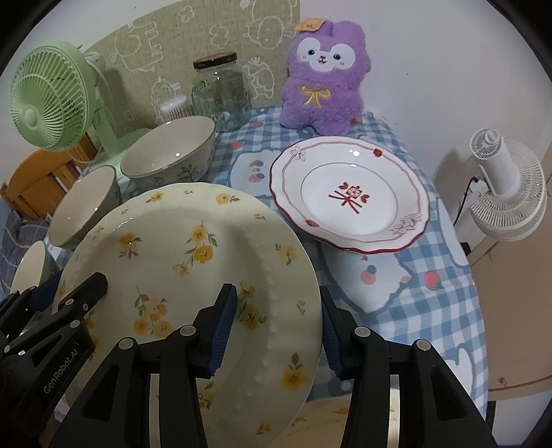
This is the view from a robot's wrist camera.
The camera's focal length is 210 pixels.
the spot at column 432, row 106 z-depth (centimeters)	33.0
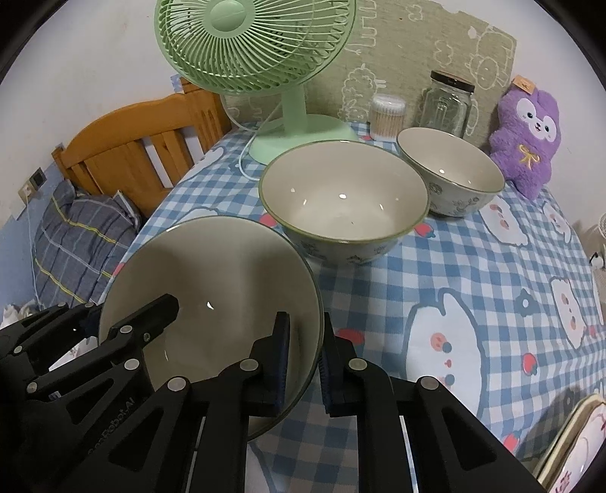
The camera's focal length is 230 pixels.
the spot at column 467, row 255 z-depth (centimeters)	19.3
